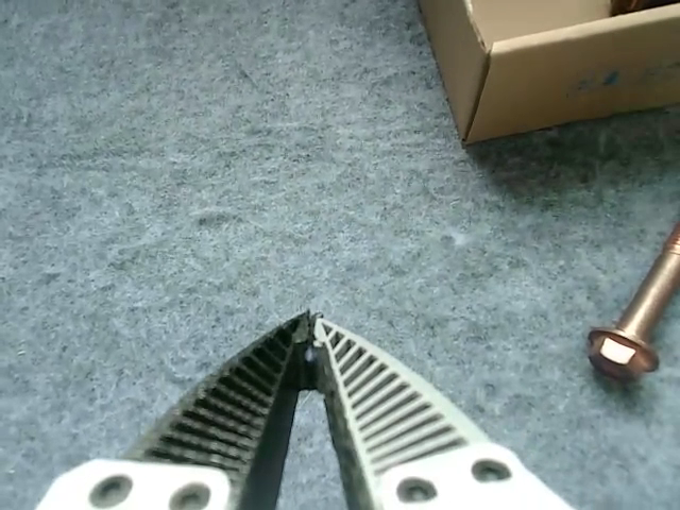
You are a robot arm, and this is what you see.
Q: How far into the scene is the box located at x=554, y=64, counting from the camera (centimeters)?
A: around 14.7 cm
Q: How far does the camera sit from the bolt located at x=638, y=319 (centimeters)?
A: around 15.0 cm
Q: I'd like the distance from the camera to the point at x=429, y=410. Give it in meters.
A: around 0.093 m
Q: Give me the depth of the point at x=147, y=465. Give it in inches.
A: around 3.0 in
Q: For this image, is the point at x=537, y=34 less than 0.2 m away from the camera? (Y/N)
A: Y
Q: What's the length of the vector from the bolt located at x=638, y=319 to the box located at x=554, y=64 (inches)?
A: around 3.3 in
